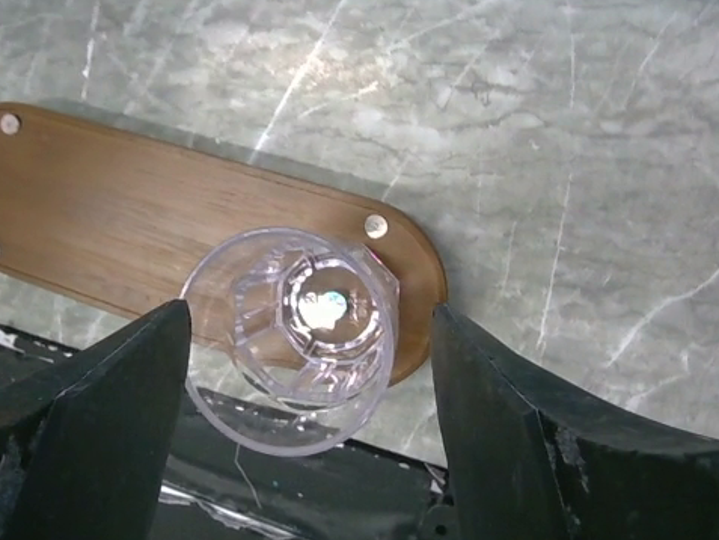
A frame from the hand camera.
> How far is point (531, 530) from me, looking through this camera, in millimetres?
Approx. 77mm.
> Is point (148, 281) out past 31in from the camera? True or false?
False.
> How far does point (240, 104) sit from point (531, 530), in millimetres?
Approx. 293mm.
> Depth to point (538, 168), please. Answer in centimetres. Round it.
Approx. 30cm.
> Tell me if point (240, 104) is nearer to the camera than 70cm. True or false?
True.
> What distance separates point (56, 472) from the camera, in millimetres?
Approx. 78mm.
